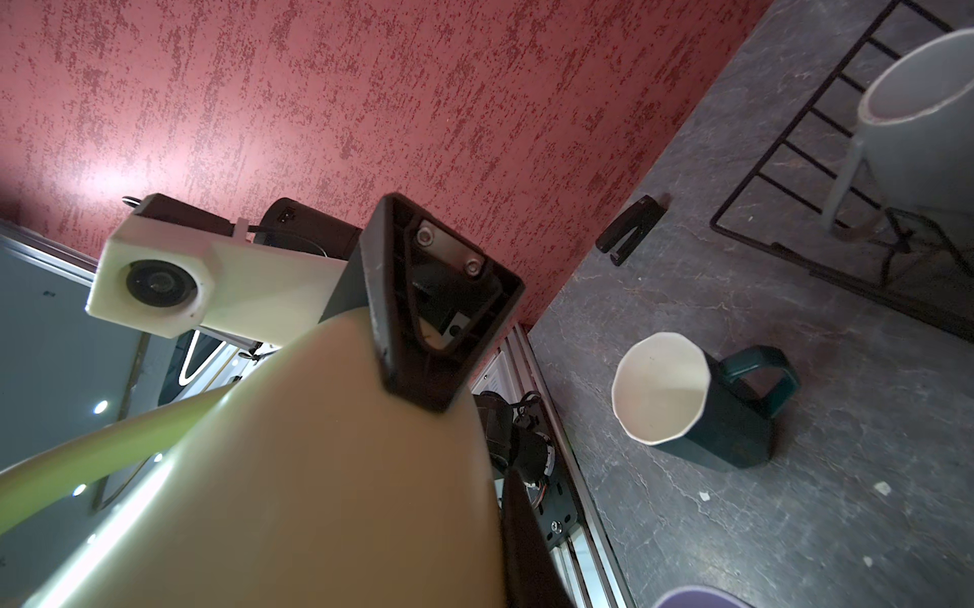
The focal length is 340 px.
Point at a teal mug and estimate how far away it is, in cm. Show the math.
Position in the image: (701, 425)
Endpoints: (695, 462), (710, 356)
Size in the image = √((710 - 695)² + (462 - 356)²) = 107 px
Actual size ≈ 7.6 cm
Depth = focal length × actual size / size in the image = 340 × 7.6 / 107 = 24.1 cm
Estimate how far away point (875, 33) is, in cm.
35.0
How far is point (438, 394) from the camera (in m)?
0.077
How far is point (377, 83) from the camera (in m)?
0.544
